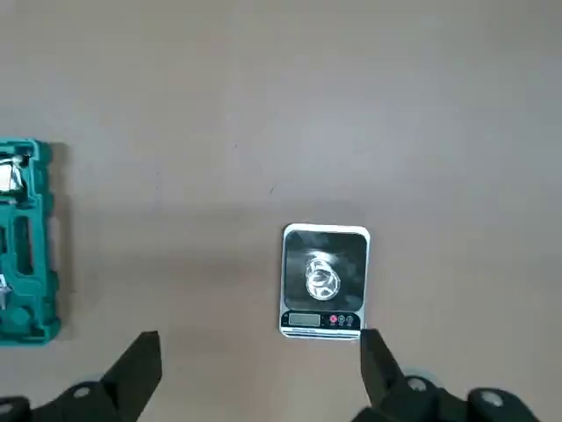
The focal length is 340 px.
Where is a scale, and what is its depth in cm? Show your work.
Position in the image: (325, 263)
Edge pixels: (321, 338), (327, 225)
Size in pixels = sqrt((327 - 321)^2 + (338 - 225)^2) = 113 px
Physical size ≈ 20.2 cm
Depth = focal length * physical size / size in pixels = 340 * 20.2 / 113 = 60.8 cm
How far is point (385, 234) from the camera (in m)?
0.59
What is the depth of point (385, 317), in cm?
61.0
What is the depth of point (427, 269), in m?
0.60
